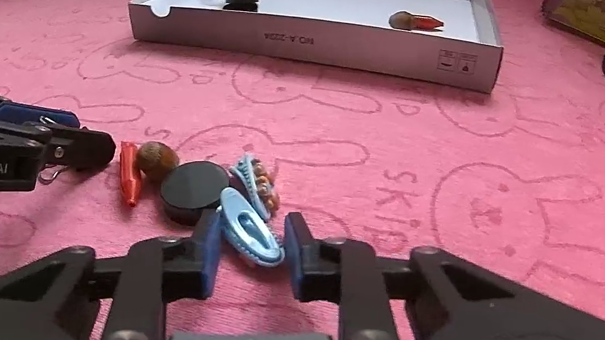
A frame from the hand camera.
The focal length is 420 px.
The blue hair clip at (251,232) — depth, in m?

The depth is 0.163 metres.

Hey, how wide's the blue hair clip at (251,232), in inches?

It's about 0.6 inches across.

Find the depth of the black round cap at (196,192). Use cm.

About 18.9 centimetres from the camera.

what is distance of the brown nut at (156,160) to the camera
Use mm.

Close to 200 millimetres.

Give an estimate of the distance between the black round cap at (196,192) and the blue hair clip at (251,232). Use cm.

Straight line: 3.8 centimetres.

